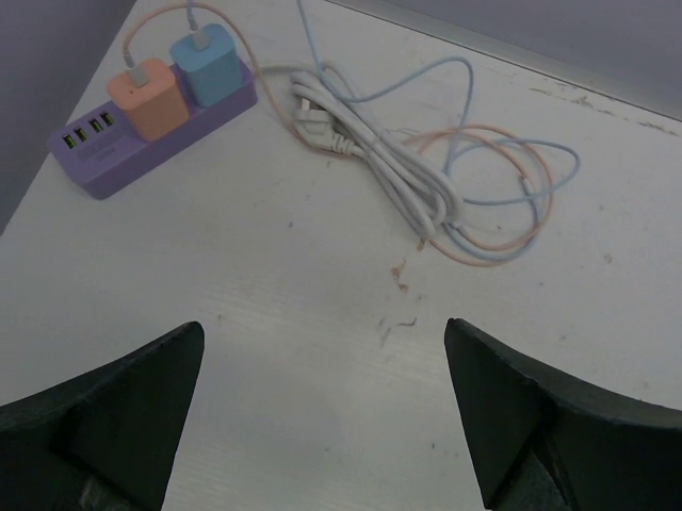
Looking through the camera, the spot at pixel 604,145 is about 37.6cm away.
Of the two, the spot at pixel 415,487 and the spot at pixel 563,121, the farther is the spot at pixel 563,121.
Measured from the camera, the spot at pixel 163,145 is 31.8cm away.
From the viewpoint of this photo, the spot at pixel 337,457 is 29.4cm away.
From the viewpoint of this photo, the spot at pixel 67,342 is 29.6cm away.
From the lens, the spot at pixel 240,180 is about 33.8cm away.
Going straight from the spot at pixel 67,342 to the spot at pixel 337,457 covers 21.1cm.
